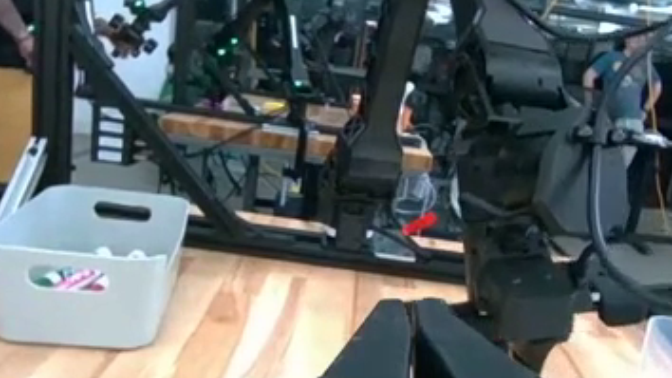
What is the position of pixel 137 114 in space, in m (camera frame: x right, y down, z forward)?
(-0.228, -0.084, 0.731)

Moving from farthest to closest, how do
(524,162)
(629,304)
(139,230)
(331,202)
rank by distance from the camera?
(331,202) → (139,230) → (629,304) → (524,162)

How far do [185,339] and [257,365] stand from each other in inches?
2.82

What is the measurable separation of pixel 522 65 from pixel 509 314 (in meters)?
0.174

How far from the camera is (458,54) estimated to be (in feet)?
1.513

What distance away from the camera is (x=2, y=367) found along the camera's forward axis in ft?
1.465

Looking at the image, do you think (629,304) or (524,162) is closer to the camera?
(524,162)

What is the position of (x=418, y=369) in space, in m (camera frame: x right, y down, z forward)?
(0.013, 0.027, 0.092)

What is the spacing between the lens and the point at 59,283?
46.9 centimetres

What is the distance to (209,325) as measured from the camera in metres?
0.555

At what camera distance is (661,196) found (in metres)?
4.428

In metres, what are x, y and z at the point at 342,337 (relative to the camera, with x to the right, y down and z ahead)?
(0.006, 0.137, 0.568)

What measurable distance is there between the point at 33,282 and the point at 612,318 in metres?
0.430

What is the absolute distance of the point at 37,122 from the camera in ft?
2.376

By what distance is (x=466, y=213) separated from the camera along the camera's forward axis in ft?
1.418

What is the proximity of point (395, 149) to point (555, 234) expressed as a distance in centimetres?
35.7

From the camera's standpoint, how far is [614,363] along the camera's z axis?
587 millimetres

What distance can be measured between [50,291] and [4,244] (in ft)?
0.233

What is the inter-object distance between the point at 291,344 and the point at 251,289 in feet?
0.411

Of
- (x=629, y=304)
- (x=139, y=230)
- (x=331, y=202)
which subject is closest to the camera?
(x=629, y=304)

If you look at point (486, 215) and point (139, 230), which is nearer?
point (486, 215)

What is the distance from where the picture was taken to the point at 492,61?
0.430m
